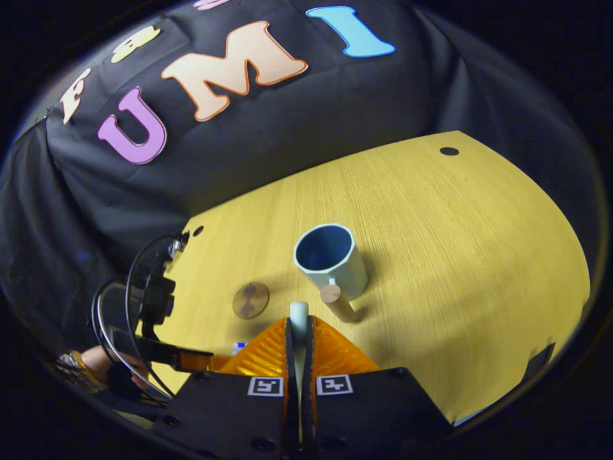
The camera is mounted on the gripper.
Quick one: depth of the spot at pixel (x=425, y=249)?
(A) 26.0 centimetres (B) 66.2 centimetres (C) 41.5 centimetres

(A)

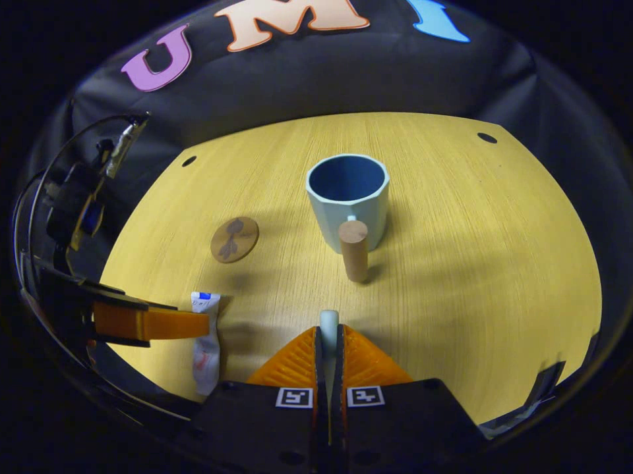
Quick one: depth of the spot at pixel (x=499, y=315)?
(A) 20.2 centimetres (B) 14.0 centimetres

(B)

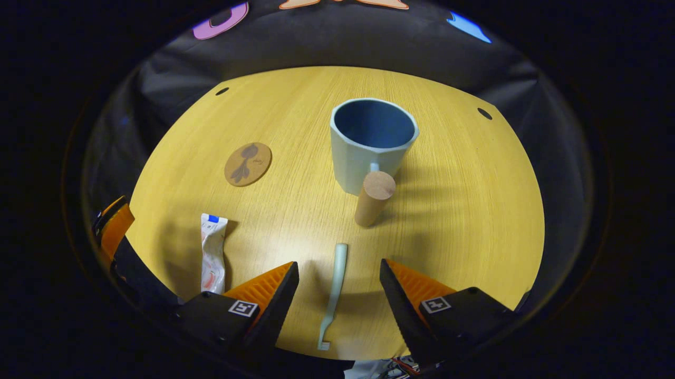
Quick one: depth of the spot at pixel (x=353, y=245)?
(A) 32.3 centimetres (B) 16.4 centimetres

(B)

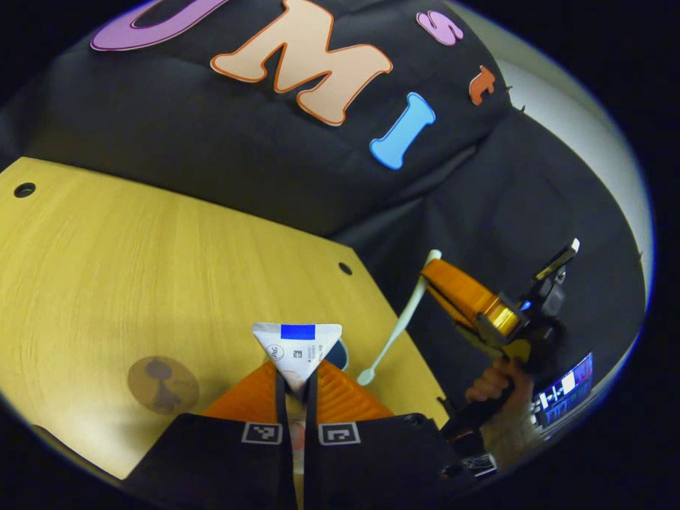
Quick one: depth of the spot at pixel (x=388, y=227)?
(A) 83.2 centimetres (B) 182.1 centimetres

(A)

